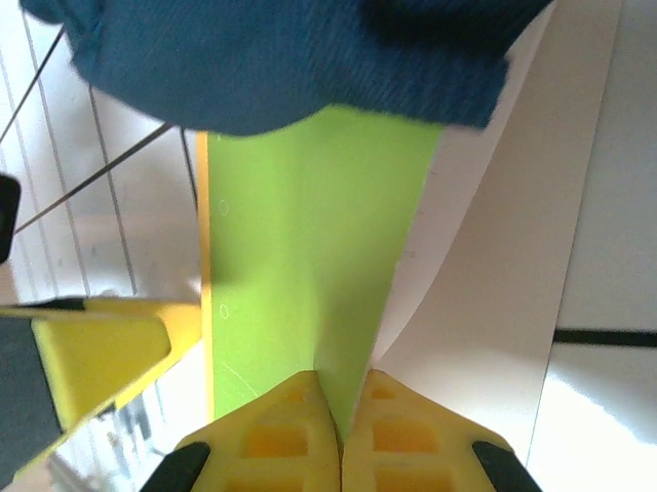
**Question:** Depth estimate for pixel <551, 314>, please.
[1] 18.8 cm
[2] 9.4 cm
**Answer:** 2

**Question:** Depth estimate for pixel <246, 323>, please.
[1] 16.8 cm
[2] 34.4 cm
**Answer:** 1

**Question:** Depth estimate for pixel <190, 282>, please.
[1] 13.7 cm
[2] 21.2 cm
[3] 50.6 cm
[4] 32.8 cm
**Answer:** 2

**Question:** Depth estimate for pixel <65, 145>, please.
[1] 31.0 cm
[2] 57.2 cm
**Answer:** 1

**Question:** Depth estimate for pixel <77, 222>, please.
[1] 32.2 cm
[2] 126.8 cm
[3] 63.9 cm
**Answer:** 1

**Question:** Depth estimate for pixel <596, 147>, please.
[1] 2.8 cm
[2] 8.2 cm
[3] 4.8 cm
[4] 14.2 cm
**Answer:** 2

